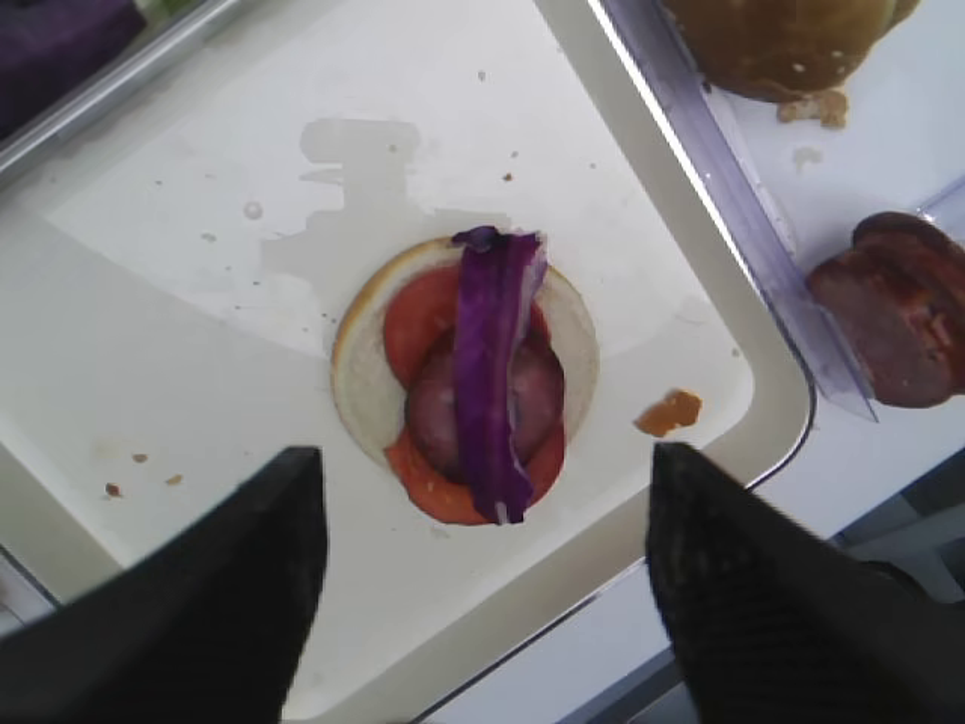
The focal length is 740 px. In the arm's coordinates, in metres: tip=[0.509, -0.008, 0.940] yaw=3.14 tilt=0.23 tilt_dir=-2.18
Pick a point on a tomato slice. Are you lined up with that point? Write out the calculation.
Tomato slice: at (419, 315)
Where the gripper would land: (435, 351)
Error right in the picture ≈ -0.004 m
Error up in the picture ≈ 0.010 m
Picture right, in the arm's axes = (cos(yaw), sin(yaw)) = (cos(3.14), sin(3.14)) = (-1.000, 0.002)
Picture up, in the arm's axes = (-sin(yaw), cos(yaw)) = (-0.002, -1.000)
Move = error right × picture right + error up × picture up = -0.004 × (-1.000, 0.002) + 0.010 × (-0.002, -1.000) = (0.004, -0.010) m
New position = tip + move = (0.509, -0.008) + (0.004, -0.010) = (0.513, -0.018) m
Length of the move = √(0.004² + (-0.010)²) = 0.011 m
Lined up (within 0.02 m)? 0.011 < 0.02, so yes
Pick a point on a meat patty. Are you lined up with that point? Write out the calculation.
Meat patty: at (537, 383)
Where the gripper would land: (435, 351)
Error right in the picture ≈ 0.031 m
Error up in the picture ≈ -0.010 m
Picture right, in the arm's axes = (cos(yaw), sin(yaw)) = (cos(3.14), sin(3.14)) = (-1.000, 0.002)
Picture up, in the arm's axes = (-sin(yaw), cos(yaw)) = (-0.002, -1.000)
Move = error right × picture right + error up × picture up = 0.031 × (-1.000, 0.002) + (-0.010) × (-0.002, -1.000) = (-0.031, 0.010) m
New position = tip + move = (0.509, -0.008) + (-0.031, 0.010) = (0.478, 0.002) m
Length of the move = √((-0.031)² + 0.010²) = 0.033 m
Lined up (within 0.02 m)? 0.033 ≥ 0.02, so no
